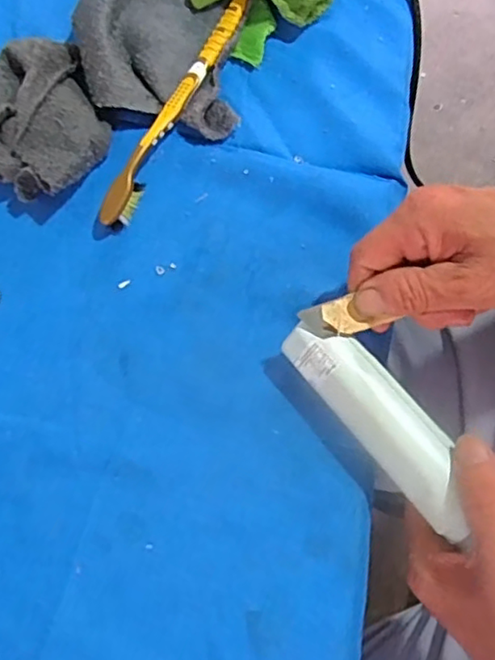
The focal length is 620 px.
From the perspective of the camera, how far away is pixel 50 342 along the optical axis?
37.3 cm

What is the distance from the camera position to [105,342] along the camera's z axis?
36.9cm

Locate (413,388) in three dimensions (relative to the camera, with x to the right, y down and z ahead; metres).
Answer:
(0.116, 0.040, 0.439)

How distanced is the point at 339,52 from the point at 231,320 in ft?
0.641

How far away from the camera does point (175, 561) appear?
1.120 ft

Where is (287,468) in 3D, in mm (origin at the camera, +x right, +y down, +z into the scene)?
(22, 72, 345)

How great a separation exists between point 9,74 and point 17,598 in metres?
0.318

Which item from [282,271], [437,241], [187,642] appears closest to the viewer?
[437,241]

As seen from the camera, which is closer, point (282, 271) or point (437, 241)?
point (437, 241)

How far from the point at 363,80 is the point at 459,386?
222mm

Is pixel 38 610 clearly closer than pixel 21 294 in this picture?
Yes

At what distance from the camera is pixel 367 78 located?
387 mm

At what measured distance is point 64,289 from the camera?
1.249ft

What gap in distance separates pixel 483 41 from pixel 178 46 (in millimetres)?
897

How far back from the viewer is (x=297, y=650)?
32.5 cm

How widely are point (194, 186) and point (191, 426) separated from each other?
5.71 inches

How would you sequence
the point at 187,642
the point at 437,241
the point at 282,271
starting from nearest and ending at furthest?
1. the point at 437,241
2. the point at 187,642
3. the point at 282,271

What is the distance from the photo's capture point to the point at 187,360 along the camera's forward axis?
0.362m

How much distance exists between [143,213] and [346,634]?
0.253m

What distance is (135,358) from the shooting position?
366mm

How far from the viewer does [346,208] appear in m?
0.369

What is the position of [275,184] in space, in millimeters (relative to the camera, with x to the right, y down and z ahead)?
(17, -90, 377)

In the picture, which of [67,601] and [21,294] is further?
[21,294]
